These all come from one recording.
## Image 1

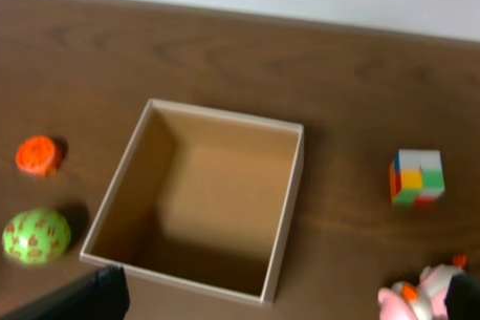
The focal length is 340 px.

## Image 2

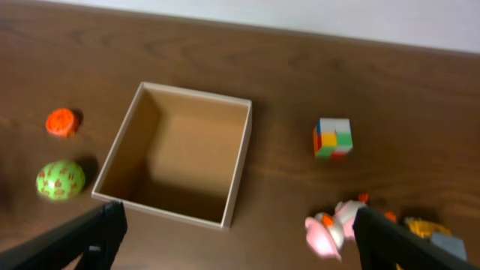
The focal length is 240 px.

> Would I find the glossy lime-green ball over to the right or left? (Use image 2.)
Left.
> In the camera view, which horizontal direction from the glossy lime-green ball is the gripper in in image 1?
Right.
